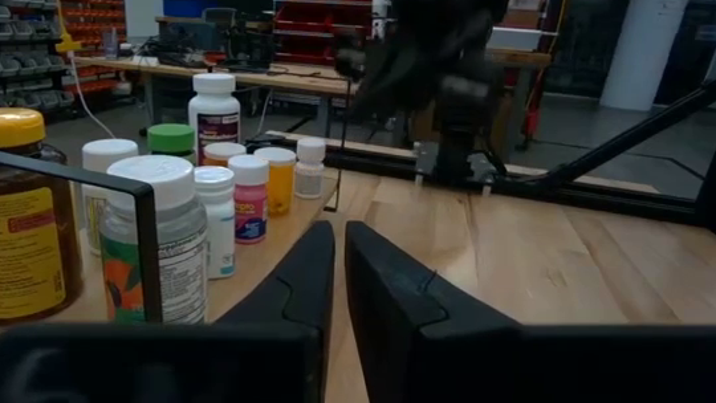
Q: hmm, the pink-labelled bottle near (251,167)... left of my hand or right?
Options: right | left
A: left
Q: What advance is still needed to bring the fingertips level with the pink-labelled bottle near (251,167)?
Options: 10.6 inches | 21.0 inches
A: 10.6 inches
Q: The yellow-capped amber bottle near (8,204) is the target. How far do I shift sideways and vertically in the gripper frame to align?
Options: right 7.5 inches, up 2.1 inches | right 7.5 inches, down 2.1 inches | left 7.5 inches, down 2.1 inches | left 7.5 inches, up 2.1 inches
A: left 7.5 inches, down 2.1 inches
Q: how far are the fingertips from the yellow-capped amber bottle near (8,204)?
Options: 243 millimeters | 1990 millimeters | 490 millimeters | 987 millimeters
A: 243 millimeters
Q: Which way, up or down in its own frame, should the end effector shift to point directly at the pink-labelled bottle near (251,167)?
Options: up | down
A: down
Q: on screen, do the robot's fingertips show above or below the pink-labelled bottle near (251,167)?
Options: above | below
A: below
